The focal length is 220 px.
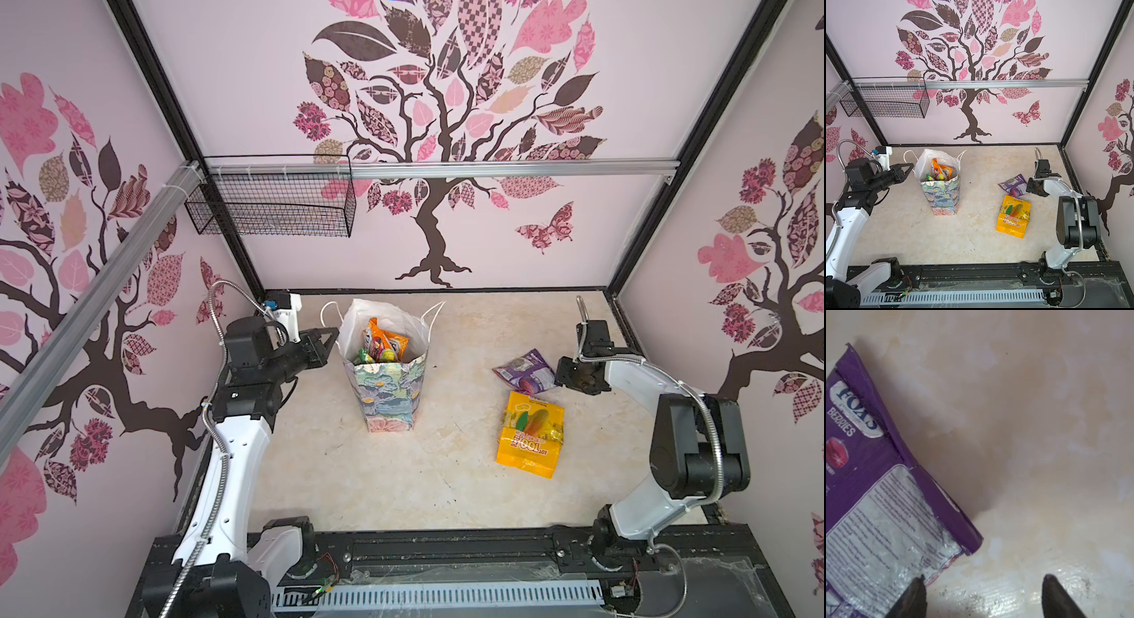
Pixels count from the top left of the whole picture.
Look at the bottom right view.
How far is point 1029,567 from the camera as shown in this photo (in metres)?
0.141

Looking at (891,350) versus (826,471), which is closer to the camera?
(826,471)

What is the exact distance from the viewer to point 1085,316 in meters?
0.128

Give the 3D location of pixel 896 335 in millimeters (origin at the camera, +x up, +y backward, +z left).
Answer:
(76, -140, 52)

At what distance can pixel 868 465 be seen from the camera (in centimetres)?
12.1

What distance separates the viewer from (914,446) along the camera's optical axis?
0.144 m

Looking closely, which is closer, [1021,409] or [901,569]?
[901,569]

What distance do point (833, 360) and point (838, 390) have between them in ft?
0.089

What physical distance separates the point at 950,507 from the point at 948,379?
73 mm

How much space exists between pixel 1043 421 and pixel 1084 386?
30mm

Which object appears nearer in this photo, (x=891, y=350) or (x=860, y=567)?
(x=860, y=567)

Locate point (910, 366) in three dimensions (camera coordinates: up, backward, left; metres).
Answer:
(0.057, -0.141, 0.044)

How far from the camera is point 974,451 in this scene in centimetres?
14.0

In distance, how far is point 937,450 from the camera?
14.3 cm

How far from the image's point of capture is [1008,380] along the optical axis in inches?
5.31

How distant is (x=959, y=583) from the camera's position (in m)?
0.147

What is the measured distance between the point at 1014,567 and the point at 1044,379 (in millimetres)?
110
